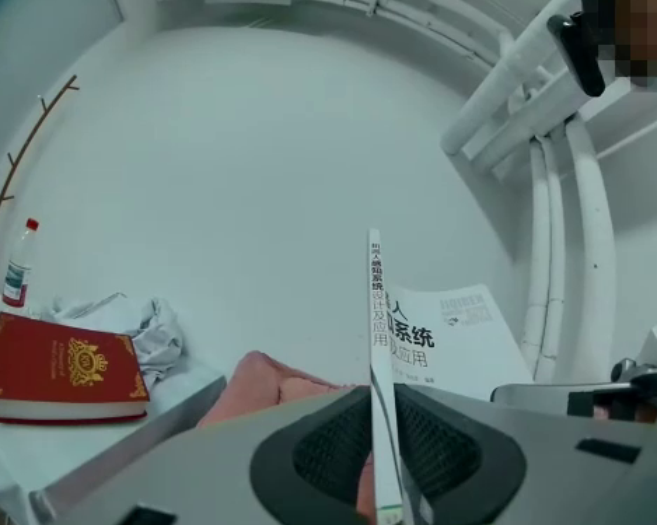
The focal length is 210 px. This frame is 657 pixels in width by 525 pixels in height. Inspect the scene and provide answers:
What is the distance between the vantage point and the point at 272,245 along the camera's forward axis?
761 mm

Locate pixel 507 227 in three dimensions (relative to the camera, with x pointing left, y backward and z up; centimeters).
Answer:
(-91.9, -85.0, 20.2)

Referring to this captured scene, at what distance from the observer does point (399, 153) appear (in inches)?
34.59

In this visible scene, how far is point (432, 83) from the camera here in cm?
102.4

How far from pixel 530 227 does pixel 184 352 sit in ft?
5.32

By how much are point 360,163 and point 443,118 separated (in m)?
0.65

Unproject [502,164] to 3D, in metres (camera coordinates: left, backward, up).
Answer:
(-0.997, -0.934, 0.617)

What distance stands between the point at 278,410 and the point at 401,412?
0.06m

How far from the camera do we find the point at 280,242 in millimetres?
764

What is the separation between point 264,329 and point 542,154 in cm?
122.8

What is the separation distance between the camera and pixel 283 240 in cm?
76.7

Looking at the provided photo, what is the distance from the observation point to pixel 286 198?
2.628ft

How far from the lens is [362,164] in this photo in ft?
2.79

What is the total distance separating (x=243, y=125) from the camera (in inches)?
34.13

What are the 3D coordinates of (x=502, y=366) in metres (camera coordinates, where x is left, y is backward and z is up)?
(-0.136, -0.121, -0.084)

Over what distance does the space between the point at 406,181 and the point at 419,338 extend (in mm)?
859

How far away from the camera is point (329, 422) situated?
68mm

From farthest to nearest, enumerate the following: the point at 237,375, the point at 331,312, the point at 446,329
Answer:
the point at 331,312 > the point at 237,375 > the point at 446,329

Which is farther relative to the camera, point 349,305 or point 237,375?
point 349,305

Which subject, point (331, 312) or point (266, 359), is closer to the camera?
point (266, 359)

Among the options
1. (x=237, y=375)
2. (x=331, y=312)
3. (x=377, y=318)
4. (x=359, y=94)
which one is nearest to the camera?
(x=377, y=318)

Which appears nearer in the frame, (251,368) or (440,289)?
(251,368)

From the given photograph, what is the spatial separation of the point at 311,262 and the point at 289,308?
0.18 m
